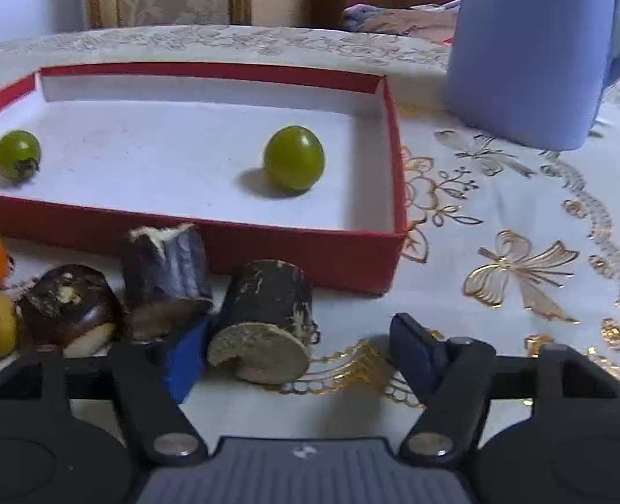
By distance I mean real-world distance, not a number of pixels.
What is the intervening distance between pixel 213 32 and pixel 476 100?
1.231 feet

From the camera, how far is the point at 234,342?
138 mm

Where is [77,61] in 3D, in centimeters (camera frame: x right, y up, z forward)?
(-28.3, 22.6, 43.3)

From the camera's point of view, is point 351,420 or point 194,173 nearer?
point 351,420

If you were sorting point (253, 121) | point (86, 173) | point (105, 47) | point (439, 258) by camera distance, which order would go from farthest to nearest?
point (105, 47) → point (253, 121) → point (86, 173) → point (439, 258)

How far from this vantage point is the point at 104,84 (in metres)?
0.321

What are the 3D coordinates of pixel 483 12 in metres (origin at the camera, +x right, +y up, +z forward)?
(0.142, 0.190, 0.289)

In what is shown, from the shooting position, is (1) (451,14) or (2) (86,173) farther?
(1) (451,14)

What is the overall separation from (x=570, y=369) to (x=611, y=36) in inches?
13.22

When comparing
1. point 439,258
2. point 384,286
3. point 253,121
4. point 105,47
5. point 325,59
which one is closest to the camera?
point 384,286

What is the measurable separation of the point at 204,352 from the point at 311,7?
3.946 feet

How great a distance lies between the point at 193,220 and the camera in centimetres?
16.7

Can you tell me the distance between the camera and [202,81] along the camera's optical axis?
316 mm

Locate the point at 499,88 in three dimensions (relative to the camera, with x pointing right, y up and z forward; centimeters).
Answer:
(15.2, 12.7, 30.3)

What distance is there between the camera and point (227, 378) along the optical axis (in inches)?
5.98

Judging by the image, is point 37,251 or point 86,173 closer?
point 37,251

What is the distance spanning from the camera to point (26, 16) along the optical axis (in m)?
0.706

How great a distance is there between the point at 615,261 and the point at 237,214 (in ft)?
0.711

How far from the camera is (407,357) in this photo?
0.124 meters

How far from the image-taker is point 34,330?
136mm

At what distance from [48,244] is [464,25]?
1.147 feet

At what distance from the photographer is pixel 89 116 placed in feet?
1.002

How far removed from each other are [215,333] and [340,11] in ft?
3.600
